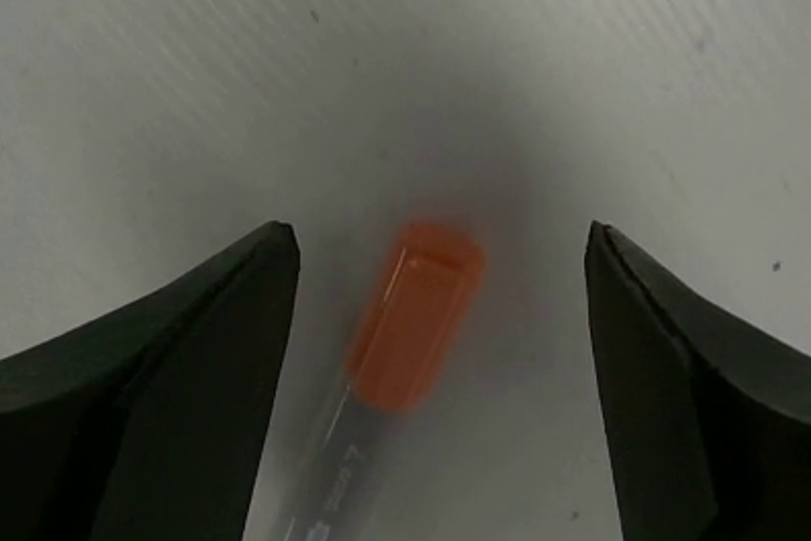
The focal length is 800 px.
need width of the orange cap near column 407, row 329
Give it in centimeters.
2.1 centimeters

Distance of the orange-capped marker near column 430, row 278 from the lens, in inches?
7.4 inches

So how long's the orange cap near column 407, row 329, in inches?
1.8 inches

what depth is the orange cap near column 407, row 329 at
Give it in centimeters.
19.1 centimeters

